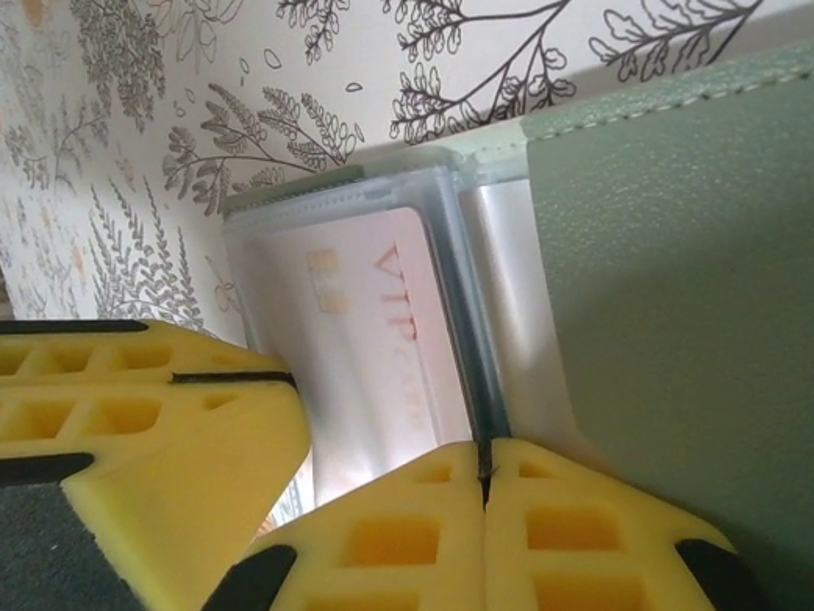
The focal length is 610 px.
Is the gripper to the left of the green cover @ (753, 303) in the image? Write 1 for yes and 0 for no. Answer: 1
